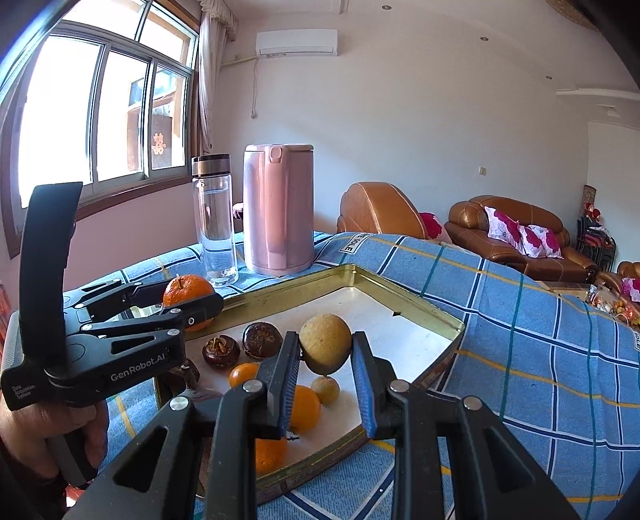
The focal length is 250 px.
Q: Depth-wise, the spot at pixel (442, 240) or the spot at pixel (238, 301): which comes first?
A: the spot at pixel (238, 301)
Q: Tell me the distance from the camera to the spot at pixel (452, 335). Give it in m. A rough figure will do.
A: 0.24m
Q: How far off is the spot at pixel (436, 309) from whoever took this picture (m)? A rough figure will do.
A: 0.26m
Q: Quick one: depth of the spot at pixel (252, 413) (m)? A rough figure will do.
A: 0.07m
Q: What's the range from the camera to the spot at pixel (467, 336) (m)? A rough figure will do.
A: 0.27m
